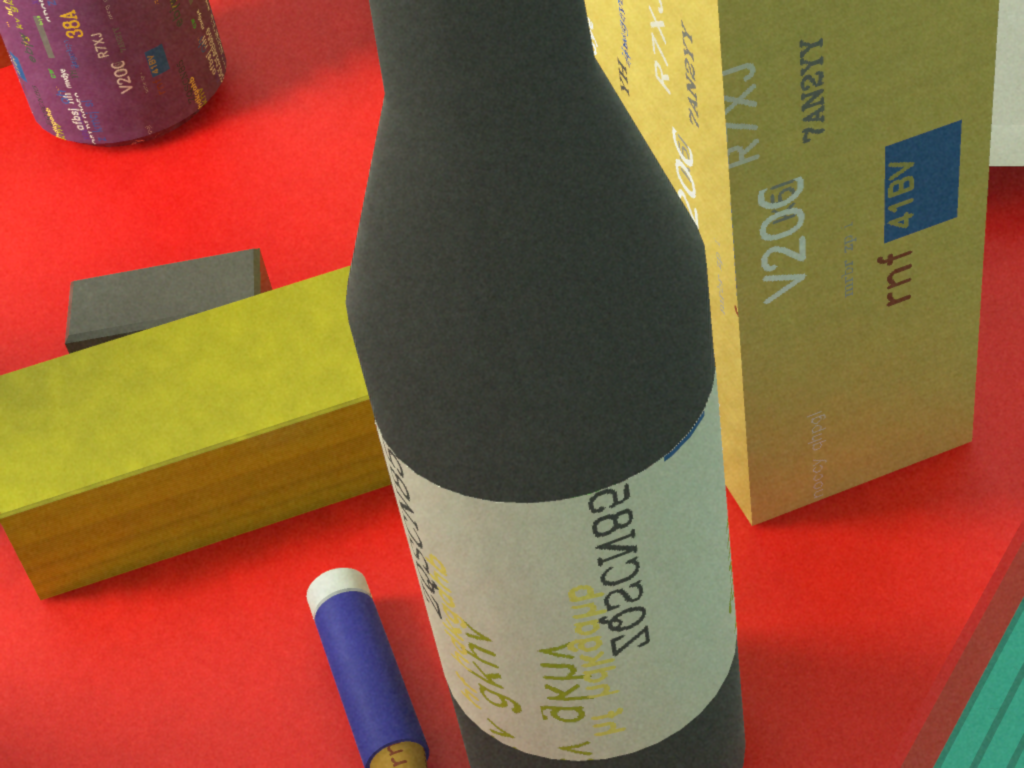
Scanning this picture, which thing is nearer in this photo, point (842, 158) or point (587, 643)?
point (587, 643)

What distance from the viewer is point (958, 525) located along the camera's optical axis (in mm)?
425

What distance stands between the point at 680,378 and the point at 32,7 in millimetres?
319

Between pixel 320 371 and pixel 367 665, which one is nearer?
pixel 367 665

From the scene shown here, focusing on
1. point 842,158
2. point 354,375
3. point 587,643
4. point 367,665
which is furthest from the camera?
point 354,375

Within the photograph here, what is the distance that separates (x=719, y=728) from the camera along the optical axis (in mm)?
361

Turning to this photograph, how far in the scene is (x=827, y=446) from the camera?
1.387 ft

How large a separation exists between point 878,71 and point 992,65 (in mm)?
27

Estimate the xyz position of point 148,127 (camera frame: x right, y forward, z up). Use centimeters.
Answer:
(-11.4, 56.9, 8.1)

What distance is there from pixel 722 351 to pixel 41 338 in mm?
214

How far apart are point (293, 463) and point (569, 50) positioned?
0.676 ft

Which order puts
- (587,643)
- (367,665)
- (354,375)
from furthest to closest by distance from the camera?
1. (354,375)
2. (367,665)
3. (587,643)

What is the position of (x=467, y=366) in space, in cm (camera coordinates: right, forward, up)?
(-0.7, 27.6, 0.3)

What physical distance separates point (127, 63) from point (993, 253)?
0.862 ft

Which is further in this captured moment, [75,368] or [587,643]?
[75,368]

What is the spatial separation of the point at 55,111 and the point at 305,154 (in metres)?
0.080

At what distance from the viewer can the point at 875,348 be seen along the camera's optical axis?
1.333 ft

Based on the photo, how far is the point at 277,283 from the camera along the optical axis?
52.0 centimetres

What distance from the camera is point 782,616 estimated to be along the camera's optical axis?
41.3 centimetres

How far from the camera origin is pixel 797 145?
14.11 inches

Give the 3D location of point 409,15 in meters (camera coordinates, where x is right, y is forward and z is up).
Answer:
(-0.014, 0.248, 0.051)

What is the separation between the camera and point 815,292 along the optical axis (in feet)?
1.272

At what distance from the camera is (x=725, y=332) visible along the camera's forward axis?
15.63 inches
